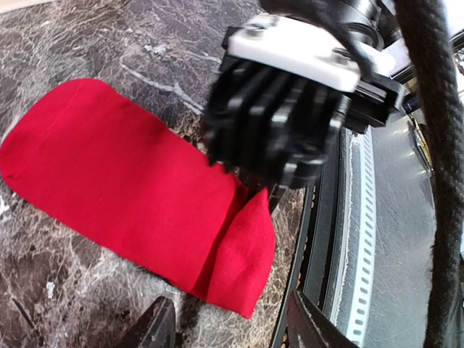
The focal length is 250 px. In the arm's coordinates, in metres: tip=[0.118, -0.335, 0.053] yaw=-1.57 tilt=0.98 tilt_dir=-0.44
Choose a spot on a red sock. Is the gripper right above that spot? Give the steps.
Red sock: pixel (89, 157)
Going straight down, the gripper lands at: (187, 299)
Gap right in the image ≈ -0.063 m
Gap up in the image ≈ 0.069 m
Image right, in the arm's axes = (cos(yaw), sin(yaw)) = (cos(-1.57), sin(-1.57)) = (0.001, -1.000)
Image up, in the arm's axes = (-sin(yaw), cos(yaw)) = (1.000, 0.001)
Move = gap right · image right + gap up · image up = -0.063 · (0.001, -1.000) + 0.069 · (1.000, 0.001) = (0.069, 0.063) m
Target = tip + move = (0.118, -0.335) + (0.069, 0.063) = (0.187, -0.272) m
Length of the move = √(0.069² + 0.063²) = 0.093 m
Lined up (within 0.02 m)? 0.093 ≥ 0.02, so no
